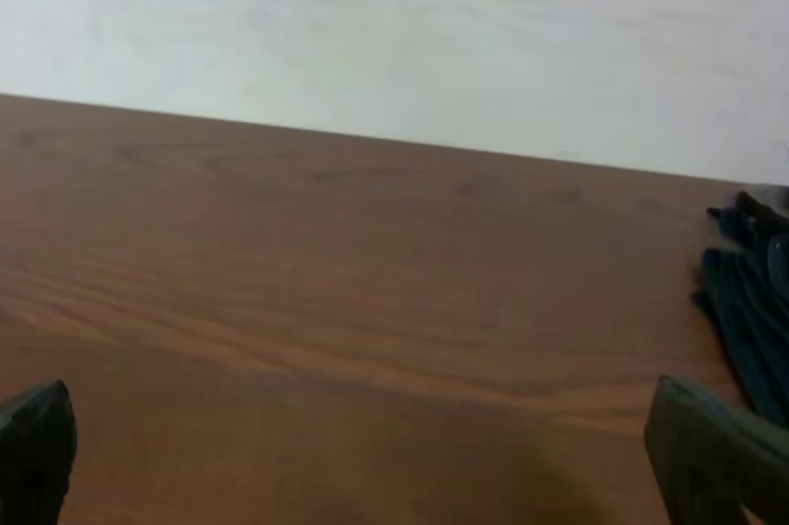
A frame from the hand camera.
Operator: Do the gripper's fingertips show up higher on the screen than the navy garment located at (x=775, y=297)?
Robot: No.
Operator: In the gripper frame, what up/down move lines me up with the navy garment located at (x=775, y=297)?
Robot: Down 4.7 inches.
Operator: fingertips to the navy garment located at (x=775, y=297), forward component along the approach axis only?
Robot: Roughly 8.8 inches.
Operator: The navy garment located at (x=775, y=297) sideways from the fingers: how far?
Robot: Right 9.8 inches.
